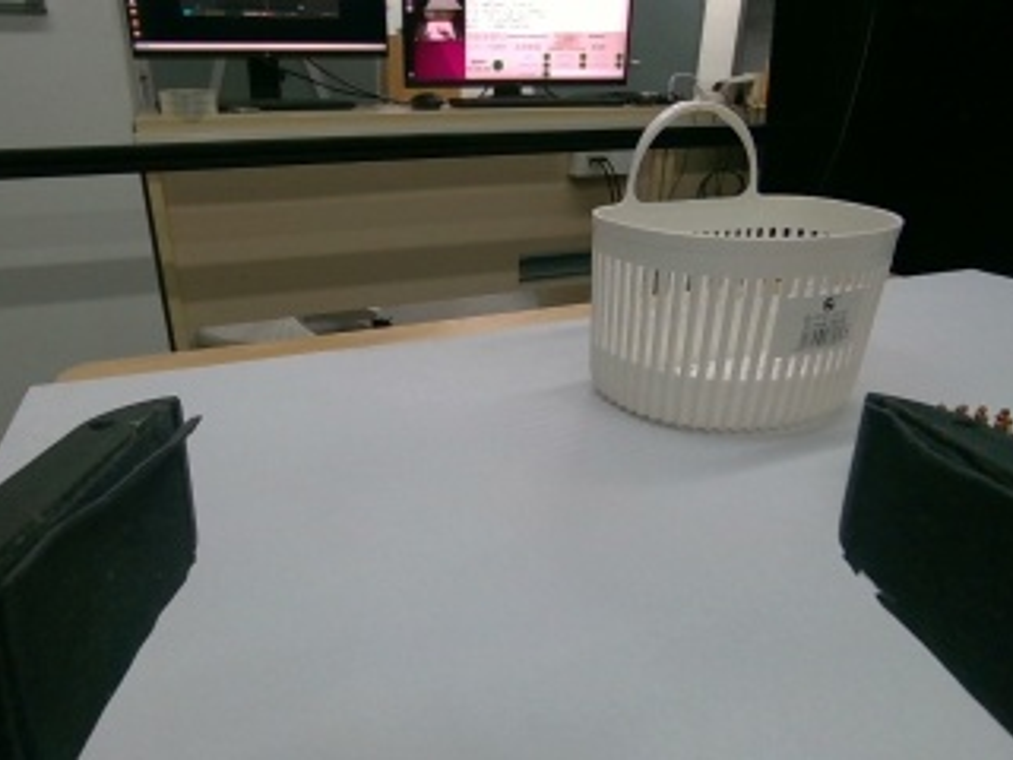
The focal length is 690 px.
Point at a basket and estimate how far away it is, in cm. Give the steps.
Pixel: (742, 311)
Edges: (592, 216), (877, 302)
Span in the image = √((877 - 592)² + (302 - 216)²) = 298 px
True span ≈ 14.5 cm
Depth = focal length × true span / span in the image = 690 × 14.5 / 298 = 33.6 cm
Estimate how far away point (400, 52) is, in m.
1.733
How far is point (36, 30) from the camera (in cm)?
116.1
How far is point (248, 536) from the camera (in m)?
0.272
